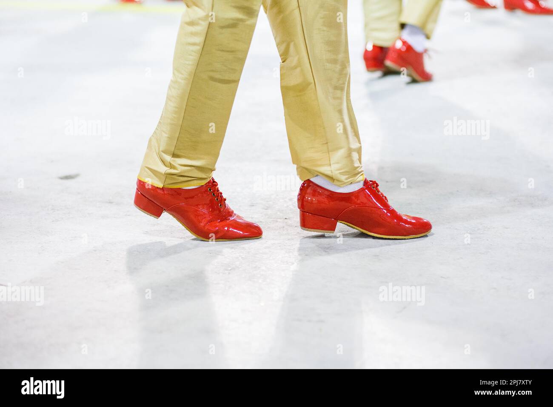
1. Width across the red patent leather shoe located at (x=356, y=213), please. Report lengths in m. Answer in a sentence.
I'd put it at 0.11 m.
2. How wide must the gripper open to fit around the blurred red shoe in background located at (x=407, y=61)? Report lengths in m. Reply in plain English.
The blurred red shoe in background located at (x=407, y=61): about 0.09 m.
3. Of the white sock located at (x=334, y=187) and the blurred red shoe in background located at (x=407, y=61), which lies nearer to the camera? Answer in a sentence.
The white sock is closer.
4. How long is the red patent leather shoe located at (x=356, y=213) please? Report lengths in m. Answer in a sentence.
I make the red patent leather shoe located at (x=356, y=213) about 0.29 m.
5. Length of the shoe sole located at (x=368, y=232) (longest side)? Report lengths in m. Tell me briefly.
Somewhere around 0.28 m.
